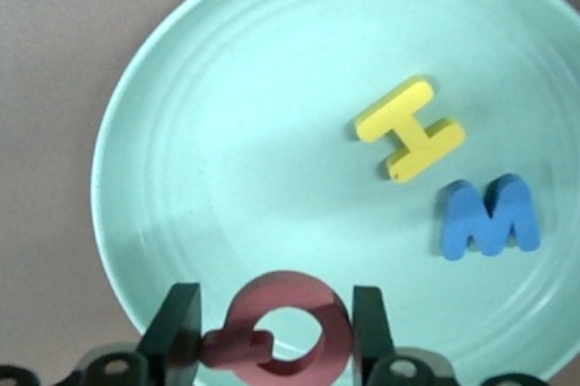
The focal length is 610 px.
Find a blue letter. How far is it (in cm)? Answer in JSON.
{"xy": [486, 222], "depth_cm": 23.4}
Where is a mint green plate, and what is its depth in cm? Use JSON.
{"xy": [233, 171], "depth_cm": 23.9}
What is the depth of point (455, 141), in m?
0.224
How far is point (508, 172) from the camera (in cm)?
23.7
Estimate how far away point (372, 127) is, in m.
0.224
